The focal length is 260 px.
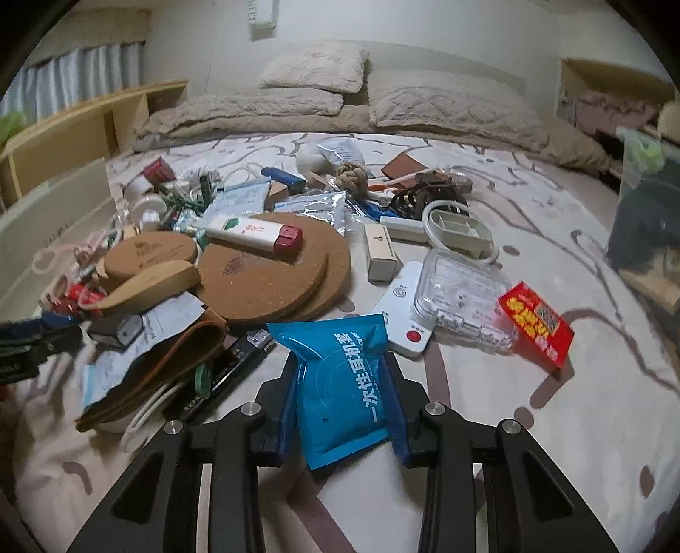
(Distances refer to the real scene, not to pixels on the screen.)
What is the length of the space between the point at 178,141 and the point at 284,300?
97.1cm

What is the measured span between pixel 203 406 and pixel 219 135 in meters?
0.907

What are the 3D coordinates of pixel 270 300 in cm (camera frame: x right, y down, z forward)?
(-4.2, 0.5, 14.7)

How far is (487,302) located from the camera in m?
0.153

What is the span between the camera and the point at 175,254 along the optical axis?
18.8 centimetres

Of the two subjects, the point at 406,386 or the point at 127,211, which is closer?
the point at 406,386

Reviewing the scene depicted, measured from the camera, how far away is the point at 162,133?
685 millimetres

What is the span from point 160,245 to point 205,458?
20.4 centimetres

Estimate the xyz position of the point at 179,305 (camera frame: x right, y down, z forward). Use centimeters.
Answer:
(-8.9, 0.7, 12.4)

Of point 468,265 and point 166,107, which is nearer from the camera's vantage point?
point 468,265

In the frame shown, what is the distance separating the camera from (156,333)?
10.5cm

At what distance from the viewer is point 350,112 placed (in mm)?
688

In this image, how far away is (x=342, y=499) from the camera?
0.268ft

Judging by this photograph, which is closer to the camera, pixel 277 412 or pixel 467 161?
pixel 277 412

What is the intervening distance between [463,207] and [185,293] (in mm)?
254

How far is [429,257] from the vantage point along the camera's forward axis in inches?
6.97

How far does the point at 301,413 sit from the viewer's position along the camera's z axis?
9.4 centimetres

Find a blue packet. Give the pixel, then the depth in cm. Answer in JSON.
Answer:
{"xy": [342, 383], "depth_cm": 10.2}
